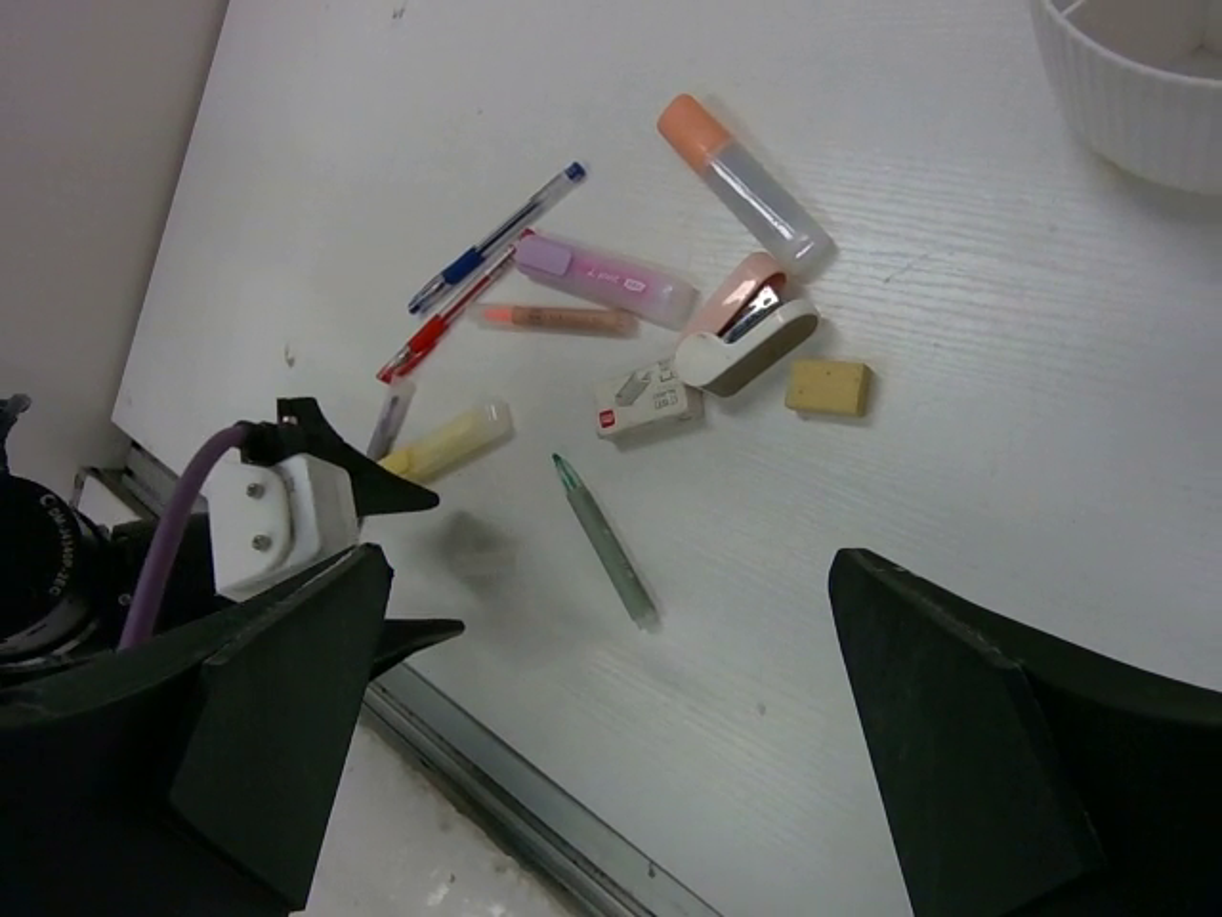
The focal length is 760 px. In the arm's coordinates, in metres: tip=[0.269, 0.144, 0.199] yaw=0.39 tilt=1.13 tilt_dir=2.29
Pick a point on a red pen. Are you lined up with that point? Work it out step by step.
Red pen: at (417, 348)
Going straight down, the gripper lands at: (880, 572)
Error right in the picture ≈ -0.281 m
Error up in the picture ≈ 0.145 m
Picture right, in the arm's axes = (cos(yaw), sin(yaw)) = (cos(0.39), sin(0.39)) = (0.925, 0.380)
Picture up, in the arm's axes = (-sin(yaw), cos(yaw)) = (-0.380, 0.925)
Move = error right × picture right + error up × picture up = -0.281 × (0.925, 0.380) + 0.145 × (-0.380, 0.925) = (-0.315, 0.027) m
New position = tip + move = (0.269, 0.144) + (-0.315, 0.027) = (-0.046, 0.171) m
Distance to move = √((-0.315)² + 0.027²) = 0.316 m
Lined up (within 0.02 m)? 0.316 ≥ 0.02, so no
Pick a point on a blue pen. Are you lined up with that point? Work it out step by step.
Blue pen: at (575, 172)
Going straight down, the gripper lands at: (880, 572)
Error right in the picture ≈ -0.153 m
Error up in the picture ≈ 0.226 m
Picture right, in the arm's axes = (cos(yaw), sin(yaw)) = (cos(0.39), sin(0.39)) = (0.925, 0.380)
Picture up, in the arm's axes = (-sin(yaw), cos(yaw)) = (-0.380, 0.925)
Move = error right × picture right + error up × picture up = -0.153 × (0.925, 0.380) + 0.226 × (-0.380, 0.925) = (-0.227, 0.151) m
New position = tip + move = (0.269, 0.144) + (-0.227, 0.151) = (0.042, 0.295) m
Distance to move = √((-0.227)² + 0.151²) = 0.273 m
Lined up (within 0.02 m)? 0.273 ≥ 0.02, so no
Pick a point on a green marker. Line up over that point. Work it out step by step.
Green marker: at (608, 549)
Going straight down, the gripper lands at: (880, 572)
Error right in the picture ≈ -0.133 m
Error up in the picture ≈ 0.013 m
Picture right, in the arm's axes = (cos(yaw), sin(yaw)) = (cos(0.39), sin(0.39)) = (0.925, 0.380)
Picture up, in the arm's axes = (-sin(yaw), cos(yaw)) = (-0.380, 0.925)
Move = error right × picture right + error up × picture up = -0.133 × (0.925, 0.380) + 0.013 × (-0.380, 0.925) = (-0.128, -0.039) m
New position = tip + move = (0.269, 0.144) + (-0.128, -0.039) = (0.141, 0.105) m
Distance to move = √((-0.128)² + (-0.039)²) = 0.134 m
Lined up before the move (within 0.02 m)? 0.134 ≥ 0.02, so no
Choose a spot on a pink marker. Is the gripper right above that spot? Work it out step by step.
Pink marker: at (613, 281)
Going straight down, the gripper lands at: (880, 572)
Error right in the picture ≈ -0.123 m
Error up in the picture ≈ 0.150 m
Picture right, in the arm's axes = (cos(yaw), sin(yaw)) = (cos(0.39), sin(0.39)) = (0.925, 0.380)
Picture up, in the arm's axes = (-sin(yaw), cos(yaw)) = (-0.380, 0.925)
Move = error right × picture right + error up × picture up = -0.123 × (0.925, 0.380) + 0.150 × (-0.380, 0.925) = (-0.171, 0.092) m
New position = tip + move = (0.269, 0.144) + (-0.171, 0.092) = (0.098, 0.236) m
Distance to move = √((-0.171)² + 0.092²) = 0.194 m
Lined up (within 0.02 m)? 0.194 ≥ 0.02, so no
